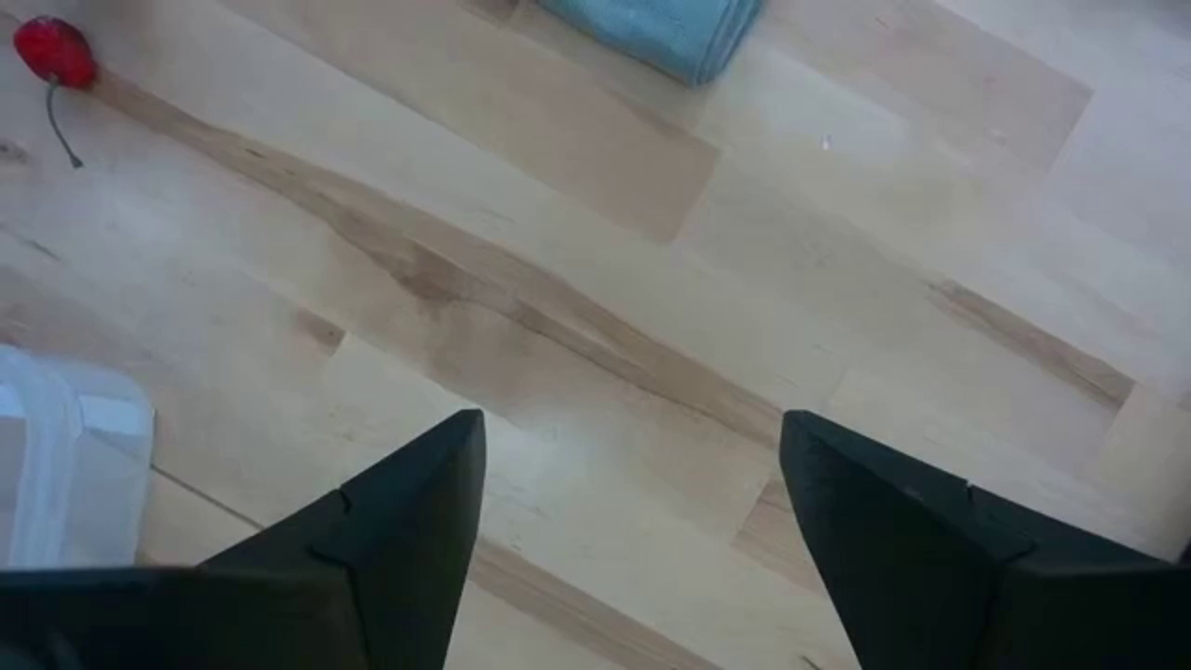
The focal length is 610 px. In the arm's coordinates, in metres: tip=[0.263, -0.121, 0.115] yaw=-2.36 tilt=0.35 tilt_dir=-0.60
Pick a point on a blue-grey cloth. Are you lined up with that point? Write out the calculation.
Blue-grey cloth: at (680, 34)
Where the gripper would land: (643, 377)
Error right in the image ≈ 0.012 m
Error up in the image ≈ 0.124 m
Image right, in the arm's axes = (cos(yaw), sin(yaw)) = (cos(-2.36), sin(-2.36)) = (-0.710, -0.704)
Image up, in the arm's axes = (-sin(yaw), cos(yaw)) = (0.704, -0.710)
Move = error right × image right + error up × image up = 0.012 × (-0.710, -0.704) + 0.124 × (0.704, -0.710) = (0.079, -0.096) m
New position = tip + move = (0.263, -0.121) + (0.079, -0.096) = (0.342, -0.217) m
Distance to move = √(0.079² + (-0.096)²) = 0.124 m
Lined up (within 0.02 m)? 0.124 ≥ 0.02, so no
